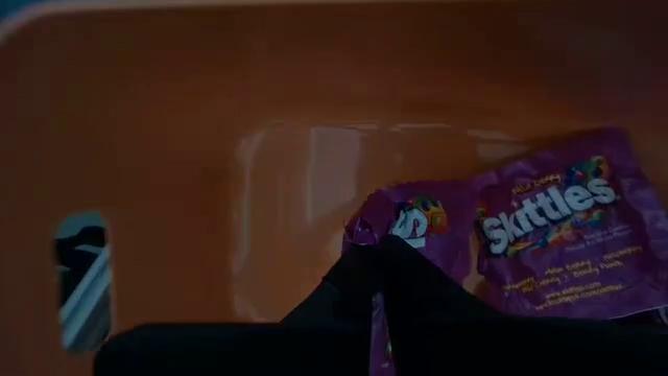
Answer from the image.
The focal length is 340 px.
The purple packet at column 543, row 251 is less than 0.2 m from camera, true?
Answer: yep
between the point at column 130, row 266 and the point at column 215, row 264 which is further from camera
Answer: the point at column 215, row 264
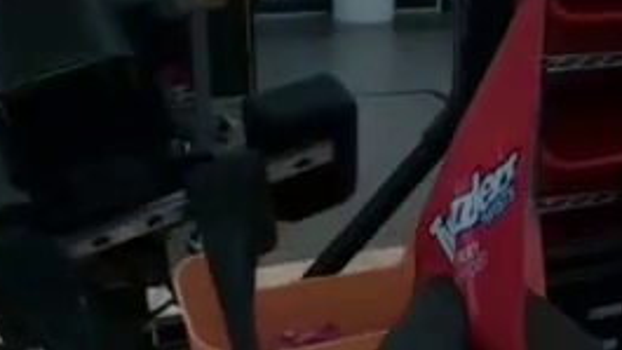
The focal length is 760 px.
The point at column 505, row 313 is less than 0.06 m from camera, true?
Answer: nope
between the point at column 15, row 311 and the packet at column 494, row 259 which is further from camera
Answer: the point at column 15, row 311
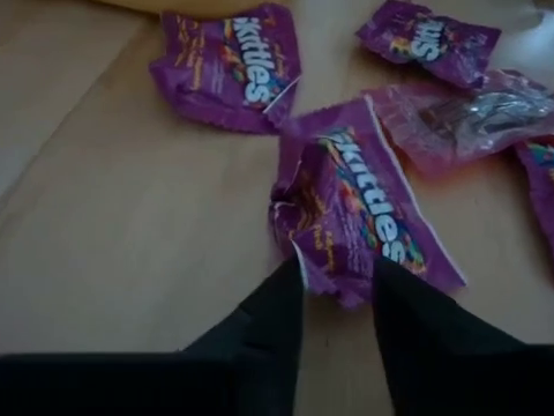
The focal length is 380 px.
The purple packet at column 365, row 208 is less than 0.04 m from camera, true?
Answer: nope
between the point at column 466, row 127 and the point at column 161, row 232 which is further from camera
Answer: the point at column 466, row 127
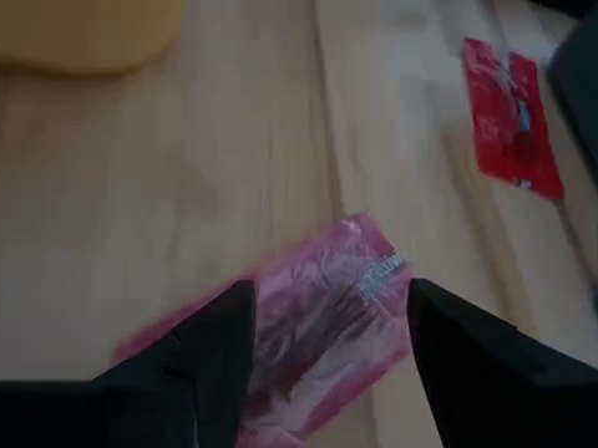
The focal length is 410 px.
The point at column 238, row 188 is less than 0.4 m from camera, true?
Answer: yep
between the point at column 55, row 320 and the point at column 592, row 131 which is further from camera
Answer: the point at column 592, row 131
